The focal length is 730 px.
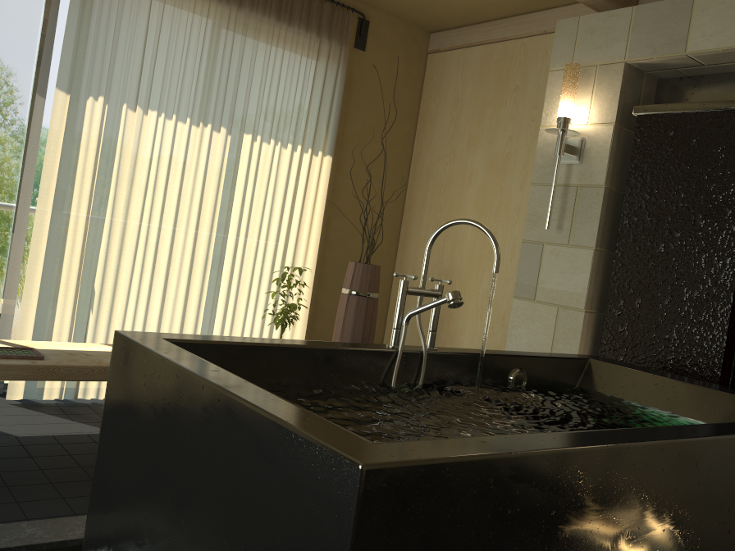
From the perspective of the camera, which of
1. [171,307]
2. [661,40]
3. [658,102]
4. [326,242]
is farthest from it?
[326,242]

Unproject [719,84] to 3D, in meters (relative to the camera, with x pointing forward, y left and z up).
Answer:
(3.47, -1.68, 0.92)

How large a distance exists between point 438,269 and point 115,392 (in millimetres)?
3252

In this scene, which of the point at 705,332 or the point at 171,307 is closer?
the point at 705,332

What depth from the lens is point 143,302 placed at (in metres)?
4.10

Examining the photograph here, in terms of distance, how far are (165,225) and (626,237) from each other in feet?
8.06

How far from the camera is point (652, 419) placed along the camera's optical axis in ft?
8.09

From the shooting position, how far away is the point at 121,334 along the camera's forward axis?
72.7 inches

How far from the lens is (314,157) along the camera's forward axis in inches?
183

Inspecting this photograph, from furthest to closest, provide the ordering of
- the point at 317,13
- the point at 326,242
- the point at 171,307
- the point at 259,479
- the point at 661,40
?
the point at 326,242, the point at 317,13, the point at 171,307, the point at 661,40, the point at 259,479

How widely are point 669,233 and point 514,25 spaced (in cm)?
192

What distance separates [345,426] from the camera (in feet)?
5.64

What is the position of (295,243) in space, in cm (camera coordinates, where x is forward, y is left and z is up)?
(466, 46, 20)

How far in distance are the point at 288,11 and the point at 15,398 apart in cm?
269

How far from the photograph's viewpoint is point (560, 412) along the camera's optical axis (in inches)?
92.1

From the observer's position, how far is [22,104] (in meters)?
3.77

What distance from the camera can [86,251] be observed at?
3.87 metres

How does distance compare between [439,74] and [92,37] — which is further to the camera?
[439,74]

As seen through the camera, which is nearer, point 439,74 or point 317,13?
point 317,13

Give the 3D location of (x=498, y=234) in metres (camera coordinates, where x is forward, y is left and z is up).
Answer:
(4.49, -0.81, 0.26)

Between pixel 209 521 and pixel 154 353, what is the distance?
44 cm

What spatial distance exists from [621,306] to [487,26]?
2229mm

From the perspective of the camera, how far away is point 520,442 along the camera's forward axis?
1346 millimetres
